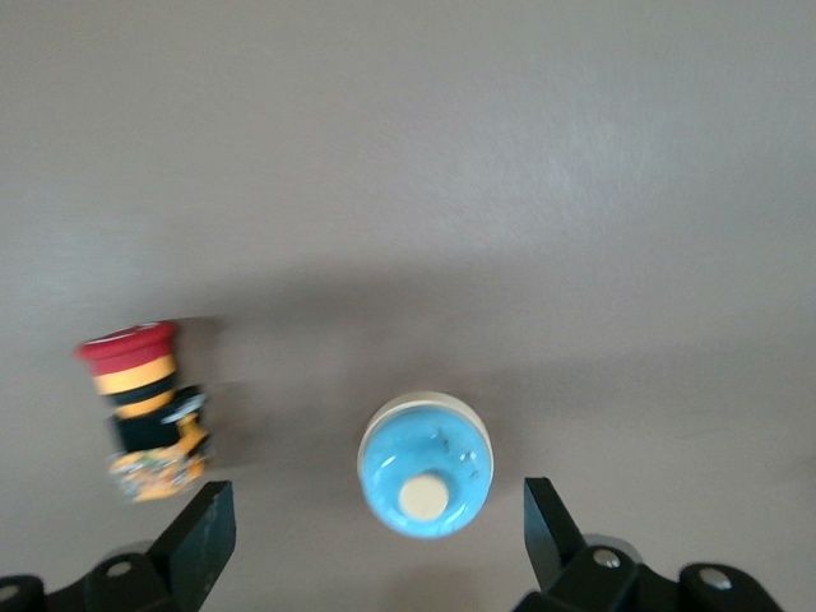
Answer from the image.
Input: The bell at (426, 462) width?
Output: 0.06 m
